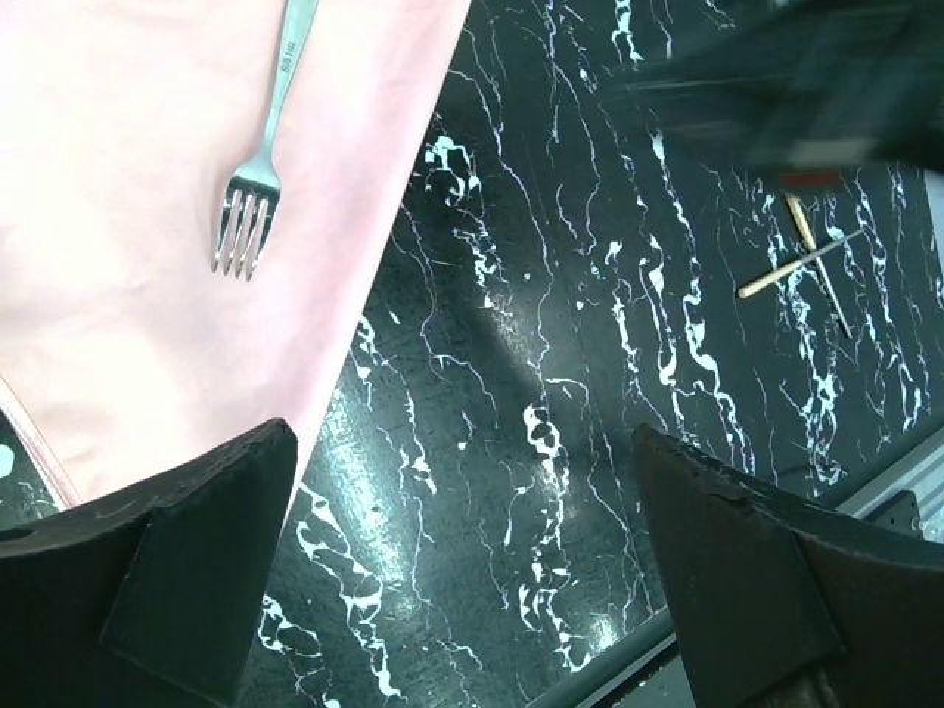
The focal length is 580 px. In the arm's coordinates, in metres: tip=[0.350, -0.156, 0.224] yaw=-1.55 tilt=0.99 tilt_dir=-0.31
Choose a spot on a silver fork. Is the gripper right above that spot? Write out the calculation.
Silver fork: at (254, 188)
Going straight down, the gripper lands at: (308, 404)
Error right in the image: about -0.036 m
Error up in the image: about 0.117 m
Image right, in the arm's axes = (cos(yaw), sin(yaw)) = (cos(-1.55), sin(-1.55)) = (0.021, -1.000)
Image up, in the arm's axes = (-sin(yaw), cos(yaw)) = (1.000, 0.021)
Move = error right * image right + error up * image up = -0.036 * (0.021, -1.000) + 0.117 * (1.000, 0.021) = (0.116, 0.038) m
New position = tip + move = (0.350, -0.156) + (0.116, 0.038) = (0.466, -0.118) m
Length of the move = sqrt(0.116^2 + 0.038^2) = 0.122 m
Lined up (within 0.02 m)? 0.122 >= 0.02, so no
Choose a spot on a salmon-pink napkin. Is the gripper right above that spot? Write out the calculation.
Salmon-pink napkin: at (142, 357)
Going straight down, the gripper lands at: (308, 404)
Error right in the image: about -0.086 m
Error up in the image: about 0.024 m
Image right, in the arm's axes = (cos(yaw), sin(yaw)) = (cos(-1.55), sin(-1.55)) = (0.021, -1.000)
Image up, in the arm's axes = (-sin(yaw), cos(yaw)) = (1.000, 0.021)
Move = error right * image right + error up * image up = -0.086 * (0.021, -1.000) + 0.024 * (1.000, 0.021) = (0.022, 0.087) m
New position = tip + move = (0.350, -0.156) + (0.022, 0.087) = (0.372, -0.069) m
Length of the move = sqrt(0.022^2 + 0.087^2) = 0.090 m
Lined up (within 0.02 m)? 0.090 >= 0.02, so no
